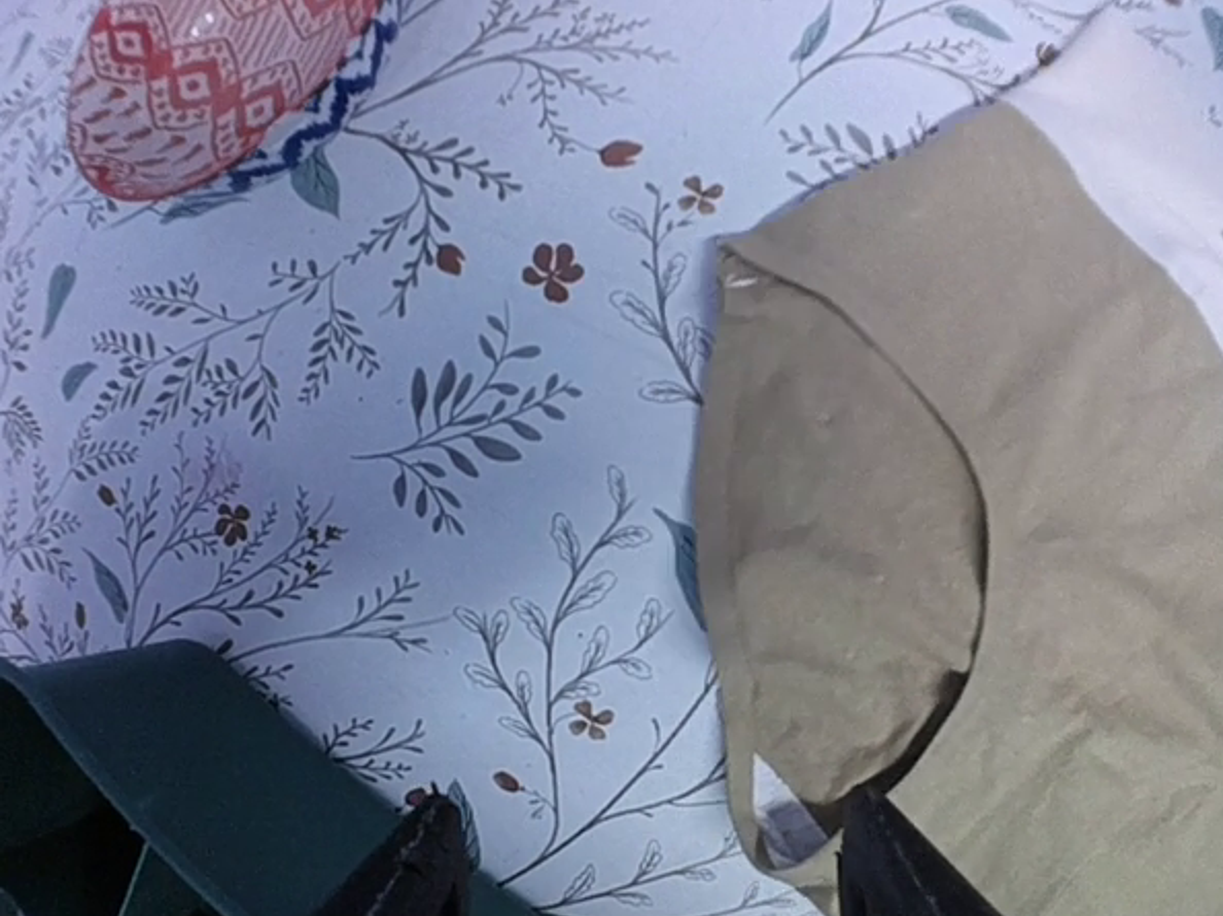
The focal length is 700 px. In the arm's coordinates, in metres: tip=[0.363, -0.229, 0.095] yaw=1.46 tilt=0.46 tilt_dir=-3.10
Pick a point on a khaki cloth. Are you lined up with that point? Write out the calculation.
Khaki cloth: pixel (991, 464)
Where the gripper would land: (681, 671)
Offset right in the image ~ 0.085 m
Offset up in the image ~ 0.056 m
Image right, in the arm's axes = (cos(yaw), sin(yaw)) = (cos(1.46), sin(1.46)) = (0.111, 0.994)
Image up, in the arm's axes = (-sin(yaw), cos(yaw)) = (-0.994, 0.111)
Move = offset right * image right + offset up * image up = 0.085 * (0.111, 0.994) + 0.056 * (-0.994, 0.111) = (-0.046, 0.091) m
New position = tip + move = (0.363, -0.229) + (-0.046, 0.091) = (0.317, -0.138) m
Distance to move = sqrt((-0.046)**2 + 0.091**2) = 0.102 m
Lined up (within 0.02 m)? 0.102 >= 0.02, so no
